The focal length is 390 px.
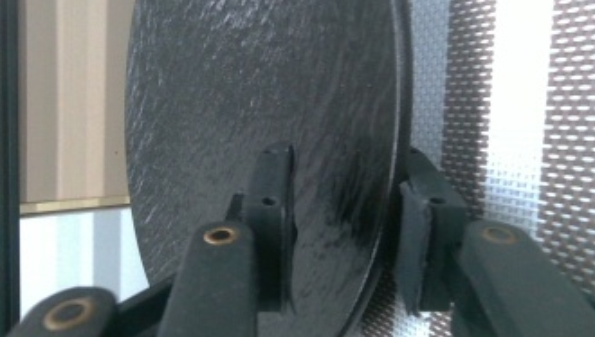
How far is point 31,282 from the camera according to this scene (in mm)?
1040

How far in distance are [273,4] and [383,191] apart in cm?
7.3

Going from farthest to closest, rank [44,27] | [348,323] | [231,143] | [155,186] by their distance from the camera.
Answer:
[44,27]
[155,186]
[231,143]
[348,323]

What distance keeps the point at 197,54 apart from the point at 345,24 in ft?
0.340

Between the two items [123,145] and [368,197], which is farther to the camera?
[123,145]

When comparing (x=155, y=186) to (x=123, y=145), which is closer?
(x=155, y=186)

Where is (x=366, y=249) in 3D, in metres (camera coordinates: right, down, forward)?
(0.014, 0.017, 0.081)

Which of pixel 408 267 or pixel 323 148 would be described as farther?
pixel 323 148

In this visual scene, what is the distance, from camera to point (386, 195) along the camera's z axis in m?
0.076

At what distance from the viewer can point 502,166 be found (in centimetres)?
8.4

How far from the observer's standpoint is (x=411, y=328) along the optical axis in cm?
10.4

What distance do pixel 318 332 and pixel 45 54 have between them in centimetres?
118.8

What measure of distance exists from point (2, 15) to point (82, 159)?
0.460 meters

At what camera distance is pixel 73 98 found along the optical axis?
1065 mm

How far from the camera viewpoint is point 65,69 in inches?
41.18

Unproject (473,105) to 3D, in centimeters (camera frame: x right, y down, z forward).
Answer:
(4.0, -1.4, 8.8)

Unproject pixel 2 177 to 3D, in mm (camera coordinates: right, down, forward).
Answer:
(-569, 17, 748)

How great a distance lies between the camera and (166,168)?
20.3cm

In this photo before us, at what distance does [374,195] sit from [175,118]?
0.469 feet

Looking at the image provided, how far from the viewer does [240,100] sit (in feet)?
0.483

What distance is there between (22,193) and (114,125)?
0.293m

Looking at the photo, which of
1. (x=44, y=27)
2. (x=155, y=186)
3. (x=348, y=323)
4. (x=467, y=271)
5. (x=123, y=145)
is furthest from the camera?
(x=123, y=145)

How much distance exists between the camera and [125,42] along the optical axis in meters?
1.128
